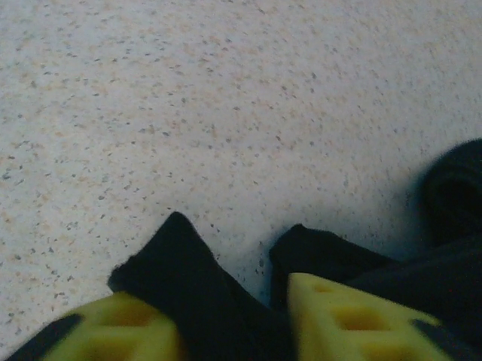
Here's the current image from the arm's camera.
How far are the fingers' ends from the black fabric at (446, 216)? approx. 18.5 centimetres
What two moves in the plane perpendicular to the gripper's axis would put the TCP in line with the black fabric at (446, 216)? 14.3 centimetres to the right, then 4.4 centimetres down
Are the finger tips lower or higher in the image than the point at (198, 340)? higher
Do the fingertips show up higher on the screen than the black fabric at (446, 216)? no
